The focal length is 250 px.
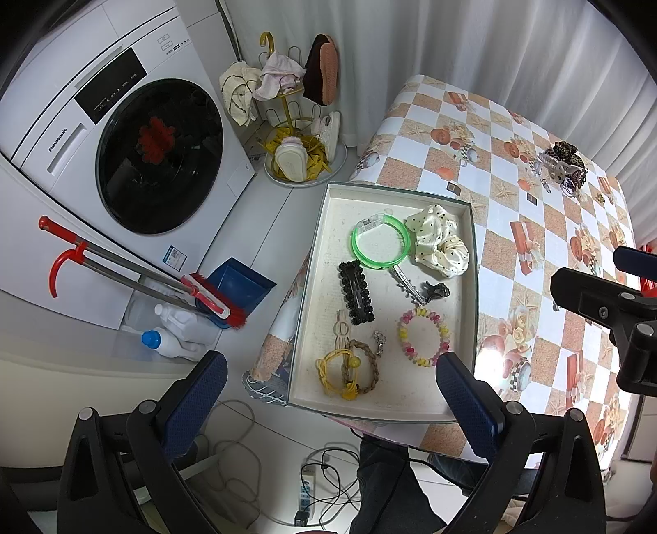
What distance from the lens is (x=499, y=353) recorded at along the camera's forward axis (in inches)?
11.05

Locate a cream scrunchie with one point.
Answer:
(439, 246)

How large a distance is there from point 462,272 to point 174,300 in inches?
28.00

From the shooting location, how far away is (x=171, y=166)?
60.4cm

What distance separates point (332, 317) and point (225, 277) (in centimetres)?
77.2

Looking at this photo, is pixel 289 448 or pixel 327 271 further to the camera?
pixel 289 448

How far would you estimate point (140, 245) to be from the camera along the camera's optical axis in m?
0.628

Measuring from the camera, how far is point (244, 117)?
0.708 m

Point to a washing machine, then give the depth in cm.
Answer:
(136, 144), 44.2 cm

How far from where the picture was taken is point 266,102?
101.7 centimetres

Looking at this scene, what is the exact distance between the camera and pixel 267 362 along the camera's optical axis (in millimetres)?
309

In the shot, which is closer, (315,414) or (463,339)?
(463,339)

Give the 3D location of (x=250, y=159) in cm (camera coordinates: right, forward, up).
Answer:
(-41.2, 114.6, 61.5)

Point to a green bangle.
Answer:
(381,248)

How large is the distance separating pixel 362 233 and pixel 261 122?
127.9 cm

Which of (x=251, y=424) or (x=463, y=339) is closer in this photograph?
(x=463, y=339)

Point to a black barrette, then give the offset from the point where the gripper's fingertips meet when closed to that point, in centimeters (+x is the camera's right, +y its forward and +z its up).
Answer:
(356,292), offset (3.1, 18.0, 2.0)

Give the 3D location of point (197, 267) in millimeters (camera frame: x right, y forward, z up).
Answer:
(-551, 939, 54)

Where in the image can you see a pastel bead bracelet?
[423,337]

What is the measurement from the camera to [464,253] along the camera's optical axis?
30.2 centimetres

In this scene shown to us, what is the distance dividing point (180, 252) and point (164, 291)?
0.809 ft

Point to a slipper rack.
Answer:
(296, 123)

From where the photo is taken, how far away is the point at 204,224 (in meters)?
0.883
